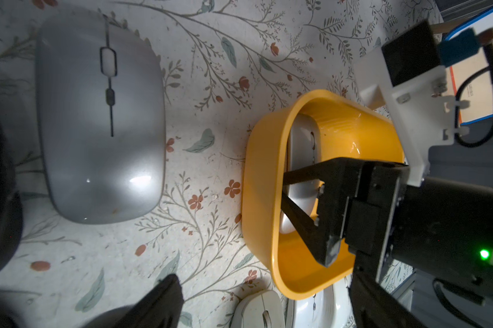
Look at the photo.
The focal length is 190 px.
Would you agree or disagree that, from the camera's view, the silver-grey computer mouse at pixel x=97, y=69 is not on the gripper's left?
Disagree.
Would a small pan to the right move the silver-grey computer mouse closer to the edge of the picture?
Yes.
